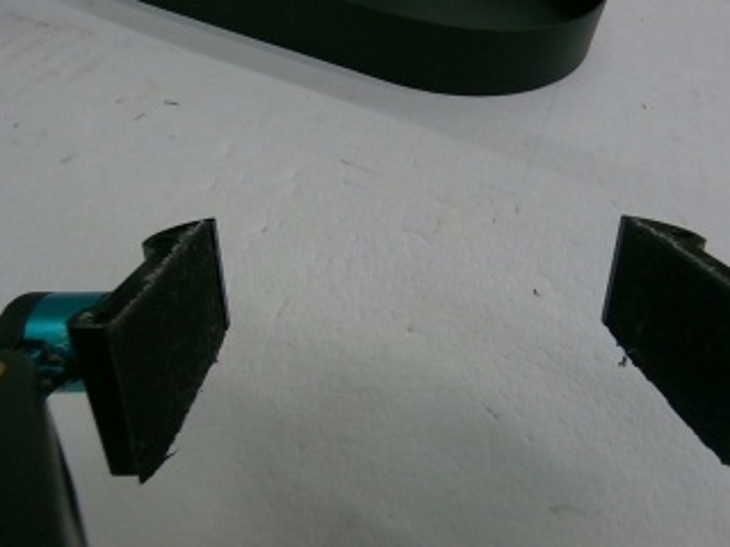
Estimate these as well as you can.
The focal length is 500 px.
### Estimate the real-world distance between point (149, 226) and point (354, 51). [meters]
0.122m.

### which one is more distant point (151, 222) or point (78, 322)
Point (151, 222).

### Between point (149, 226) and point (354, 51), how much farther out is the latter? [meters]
0.059m.

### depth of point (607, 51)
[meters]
0.255m.

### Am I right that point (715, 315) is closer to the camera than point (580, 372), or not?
Yep.

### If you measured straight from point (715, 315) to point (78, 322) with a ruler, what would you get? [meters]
0.093m.

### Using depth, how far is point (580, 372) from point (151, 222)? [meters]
0.140m.

